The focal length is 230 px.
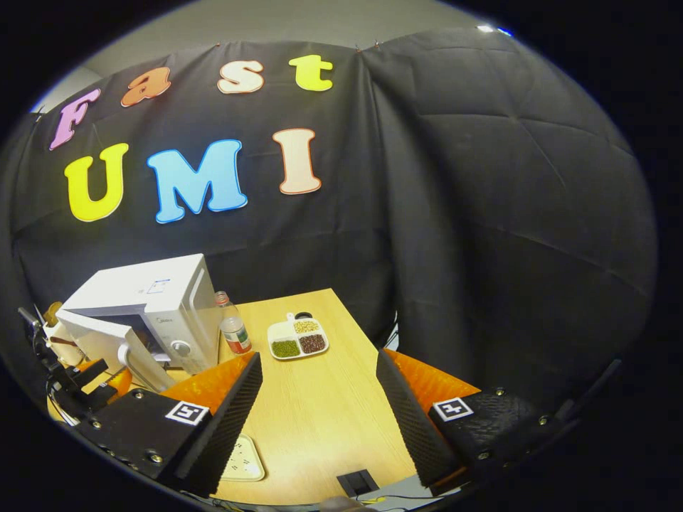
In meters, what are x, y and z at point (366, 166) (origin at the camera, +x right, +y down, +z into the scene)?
(0.110, -0.422, 0.884)

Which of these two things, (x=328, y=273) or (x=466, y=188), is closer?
(x=466, y=188)

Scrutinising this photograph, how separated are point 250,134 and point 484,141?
769 millimetres

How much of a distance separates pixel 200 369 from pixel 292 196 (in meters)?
0.717

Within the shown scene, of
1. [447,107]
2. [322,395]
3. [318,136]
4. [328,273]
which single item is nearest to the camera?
[322,395]

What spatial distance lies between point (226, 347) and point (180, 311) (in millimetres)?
256

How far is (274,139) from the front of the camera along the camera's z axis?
725 mm

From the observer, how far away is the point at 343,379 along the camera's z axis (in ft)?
1.424

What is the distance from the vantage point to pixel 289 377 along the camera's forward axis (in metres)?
0.440

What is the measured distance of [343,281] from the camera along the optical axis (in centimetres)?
99.5

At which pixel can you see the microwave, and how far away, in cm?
[166, 299], 33.5 cm

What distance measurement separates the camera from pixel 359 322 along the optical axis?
1.061m

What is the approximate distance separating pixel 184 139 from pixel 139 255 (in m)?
0.524

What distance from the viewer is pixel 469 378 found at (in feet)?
1.911

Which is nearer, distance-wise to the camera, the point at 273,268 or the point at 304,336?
the point at 304,336

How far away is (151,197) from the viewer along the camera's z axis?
0.577 m

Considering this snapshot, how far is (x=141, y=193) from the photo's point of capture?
0.550 metres

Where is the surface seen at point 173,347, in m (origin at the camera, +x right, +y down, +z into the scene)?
(-0.338, 0.214, 0.337)

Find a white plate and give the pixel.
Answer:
[240, 462]
